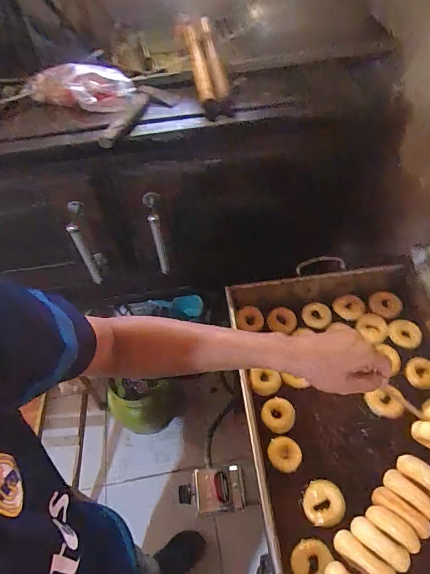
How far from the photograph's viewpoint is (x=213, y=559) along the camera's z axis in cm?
129.2

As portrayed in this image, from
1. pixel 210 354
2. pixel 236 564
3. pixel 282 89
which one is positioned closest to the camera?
pixel 210 354

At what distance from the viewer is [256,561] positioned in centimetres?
128.1

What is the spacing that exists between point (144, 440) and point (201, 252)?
3.031ft

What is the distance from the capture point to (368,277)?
37.44 inches

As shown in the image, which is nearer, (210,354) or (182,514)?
(210,354)

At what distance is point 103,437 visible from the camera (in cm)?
156.4

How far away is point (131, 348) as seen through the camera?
50.0cm

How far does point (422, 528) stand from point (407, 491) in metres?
0.04

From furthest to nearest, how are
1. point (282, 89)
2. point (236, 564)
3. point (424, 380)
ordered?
point (236, 564), point (282, 89), point (424, 380)

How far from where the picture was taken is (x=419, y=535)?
475 millimetres

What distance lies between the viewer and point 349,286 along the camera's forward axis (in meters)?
0.96

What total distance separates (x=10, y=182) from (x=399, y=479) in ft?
3.23

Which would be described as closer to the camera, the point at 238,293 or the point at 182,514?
the point at 238,293

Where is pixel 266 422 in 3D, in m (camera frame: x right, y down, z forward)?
(0.112, 0.296, 0.816)

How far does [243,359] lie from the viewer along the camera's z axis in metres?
0.49

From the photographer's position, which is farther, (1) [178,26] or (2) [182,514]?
(2) [182,514]

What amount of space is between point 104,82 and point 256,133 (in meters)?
0.36

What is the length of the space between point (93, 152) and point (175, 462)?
1210 millimetres

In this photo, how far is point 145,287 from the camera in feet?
3.88

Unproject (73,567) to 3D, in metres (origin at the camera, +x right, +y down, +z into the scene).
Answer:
(-0.135, 0.267, 0.355)

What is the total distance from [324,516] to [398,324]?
47.9 centimetres

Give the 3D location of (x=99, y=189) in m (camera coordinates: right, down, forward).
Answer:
(-0.271, -0.229, 0.873)
